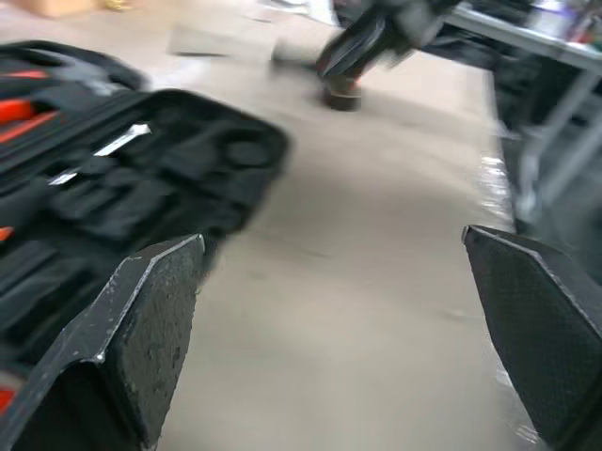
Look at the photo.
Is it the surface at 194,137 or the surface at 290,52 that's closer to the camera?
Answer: The surface at 194,137.
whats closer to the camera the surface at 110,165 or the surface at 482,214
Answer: The surface at 110,165.
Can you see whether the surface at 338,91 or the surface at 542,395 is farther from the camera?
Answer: The surface at 338,91.
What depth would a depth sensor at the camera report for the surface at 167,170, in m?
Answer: Roughly 0.235 meters.
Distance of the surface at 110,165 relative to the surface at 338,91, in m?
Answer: Roughly 0.242 meters.
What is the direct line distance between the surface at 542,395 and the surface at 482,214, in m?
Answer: Roughly 0.266 meters.
